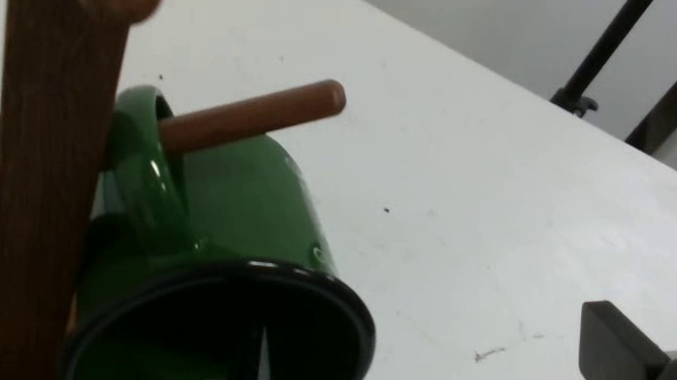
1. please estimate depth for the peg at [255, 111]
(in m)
The depth is 0.175 meters.
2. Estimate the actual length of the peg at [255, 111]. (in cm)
I'd guess 4.7 centimeters.
